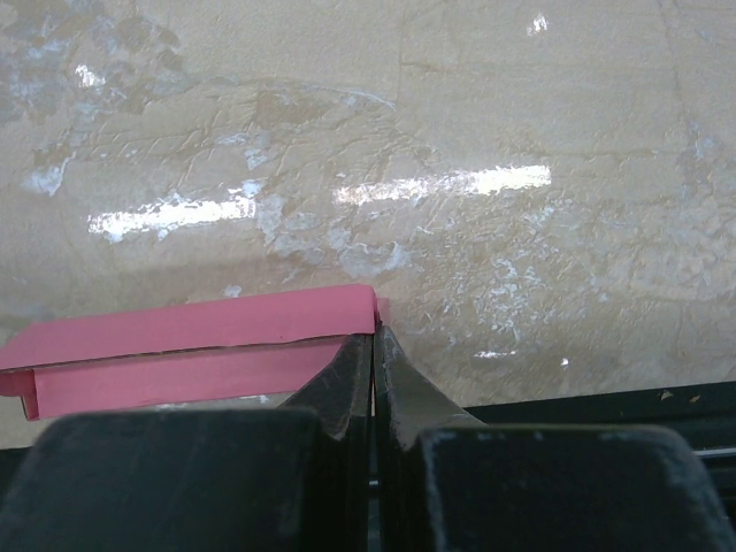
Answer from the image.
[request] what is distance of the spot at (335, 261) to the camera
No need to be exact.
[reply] Approximately 0.23 m
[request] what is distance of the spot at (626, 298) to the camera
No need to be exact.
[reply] Approximately 0.22 m
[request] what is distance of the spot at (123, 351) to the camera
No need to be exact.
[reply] Approximately 0.14 m
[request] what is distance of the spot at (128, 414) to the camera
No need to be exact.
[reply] Approximately 0.03 m
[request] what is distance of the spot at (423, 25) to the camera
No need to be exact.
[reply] Approximately 0.23 m
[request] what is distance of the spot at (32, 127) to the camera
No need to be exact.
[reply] Approximately 0.24 m
